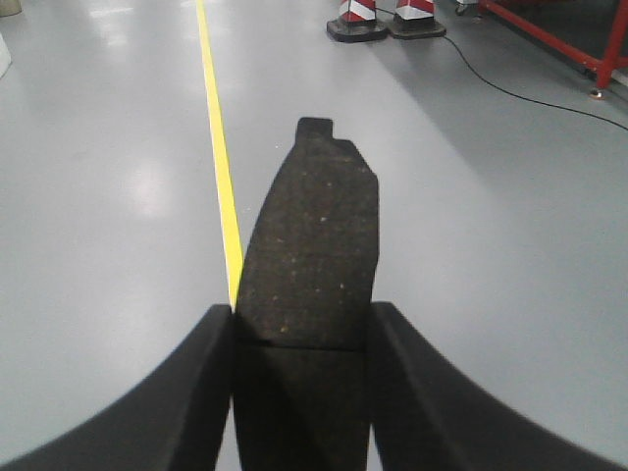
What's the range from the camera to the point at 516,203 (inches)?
About 70.8 inches.
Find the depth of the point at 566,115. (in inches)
91.0 inches or so.
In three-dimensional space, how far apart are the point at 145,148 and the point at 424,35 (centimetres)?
The distance is about 215.8 centimetres.
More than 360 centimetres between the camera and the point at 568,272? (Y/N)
N.
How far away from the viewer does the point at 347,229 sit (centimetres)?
Its depth is about 13.8 centimetres.
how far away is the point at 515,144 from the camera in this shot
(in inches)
Looks like 83.5 inches.
